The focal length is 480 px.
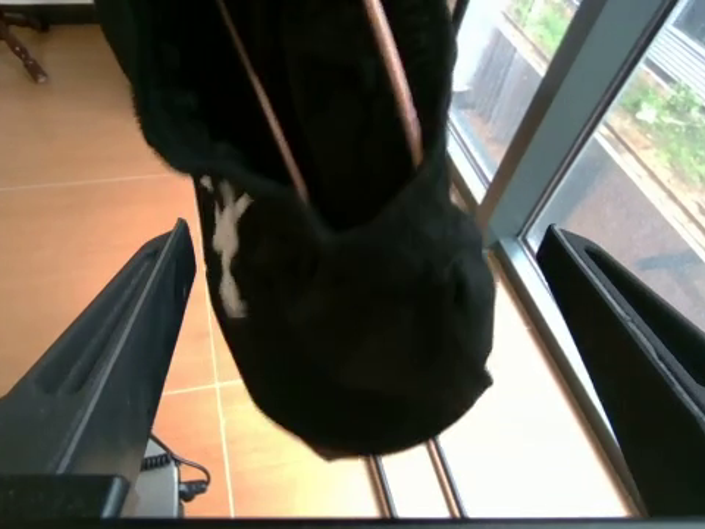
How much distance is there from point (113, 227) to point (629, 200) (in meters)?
1.473

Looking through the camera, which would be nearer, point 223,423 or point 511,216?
point 223,423

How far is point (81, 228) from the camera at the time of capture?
57.79 inches

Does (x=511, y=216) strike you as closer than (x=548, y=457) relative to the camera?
No

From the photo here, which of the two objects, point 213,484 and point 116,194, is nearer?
point 213,484

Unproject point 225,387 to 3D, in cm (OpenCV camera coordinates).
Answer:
(-33.9, 32.7, 124.3)

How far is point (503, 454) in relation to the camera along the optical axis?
1.209m

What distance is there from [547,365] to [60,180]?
1.688 meters

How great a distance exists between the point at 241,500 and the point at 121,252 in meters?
0.826

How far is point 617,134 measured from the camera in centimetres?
114.0

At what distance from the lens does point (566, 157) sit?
52.87 inches

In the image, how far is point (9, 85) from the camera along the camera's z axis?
1.846 m

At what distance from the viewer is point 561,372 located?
138.6 cm

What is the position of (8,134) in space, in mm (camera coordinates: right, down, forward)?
(-1275, -481, 1677)

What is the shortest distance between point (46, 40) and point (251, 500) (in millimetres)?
2198

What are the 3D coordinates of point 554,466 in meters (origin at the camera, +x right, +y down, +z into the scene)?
(0.509, 0.511, 1.210)

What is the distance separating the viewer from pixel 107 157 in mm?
1674

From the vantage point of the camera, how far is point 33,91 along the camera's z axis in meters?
1.844

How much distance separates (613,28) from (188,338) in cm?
129.6

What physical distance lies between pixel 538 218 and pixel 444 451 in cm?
77.8

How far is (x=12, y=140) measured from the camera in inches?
65.28
